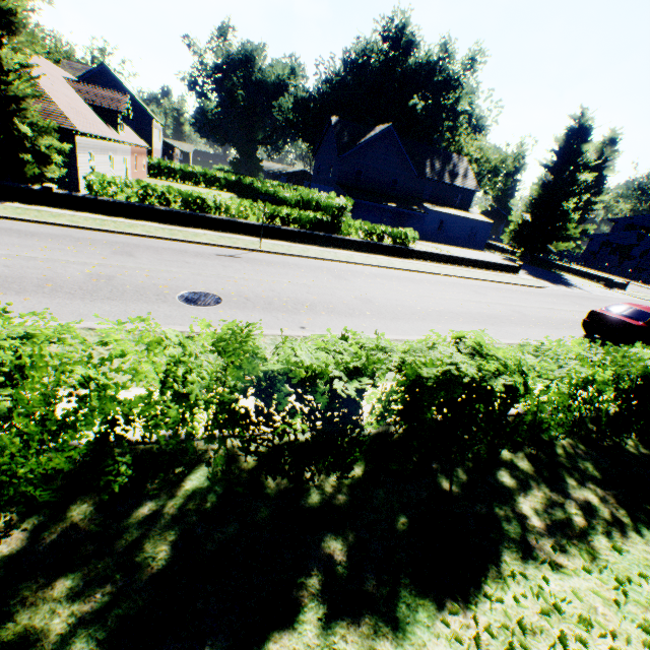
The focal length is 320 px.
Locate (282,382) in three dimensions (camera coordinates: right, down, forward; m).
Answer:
(-0.39, 0.53, 3.02)

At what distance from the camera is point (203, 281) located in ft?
33.1

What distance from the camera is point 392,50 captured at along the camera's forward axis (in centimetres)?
4881

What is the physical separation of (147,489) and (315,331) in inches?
216

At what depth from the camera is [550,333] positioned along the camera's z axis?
1265 centimetres

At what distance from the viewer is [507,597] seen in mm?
3318

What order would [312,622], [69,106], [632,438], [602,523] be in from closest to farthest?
1. [312,622]
2. [602,523]
3. [632,438]
4. [69,106]

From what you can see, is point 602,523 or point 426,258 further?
point 426,258

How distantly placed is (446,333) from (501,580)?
24.7 feet

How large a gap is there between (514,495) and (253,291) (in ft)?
26.8

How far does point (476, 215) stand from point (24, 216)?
44.6 meters

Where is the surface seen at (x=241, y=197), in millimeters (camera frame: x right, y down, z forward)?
(-10740, -16337, 41656)

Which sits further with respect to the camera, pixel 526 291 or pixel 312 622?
pixel 526 291

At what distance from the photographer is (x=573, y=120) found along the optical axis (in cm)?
3444

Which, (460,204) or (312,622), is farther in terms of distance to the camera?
(460,204)

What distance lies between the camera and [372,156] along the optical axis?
1501 inches

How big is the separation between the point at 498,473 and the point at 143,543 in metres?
4.74

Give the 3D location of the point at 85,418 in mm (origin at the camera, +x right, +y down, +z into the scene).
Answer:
(-1969, 773, 2676)

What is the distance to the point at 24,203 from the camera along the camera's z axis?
1440cm

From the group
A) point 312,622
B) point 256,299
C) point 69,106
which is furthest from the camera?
point 69,106

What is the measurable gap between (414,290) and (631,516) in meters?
10.7

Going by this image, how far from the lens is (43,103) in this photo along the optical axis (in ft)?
55.7

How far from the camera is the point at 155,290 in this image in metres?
8.69
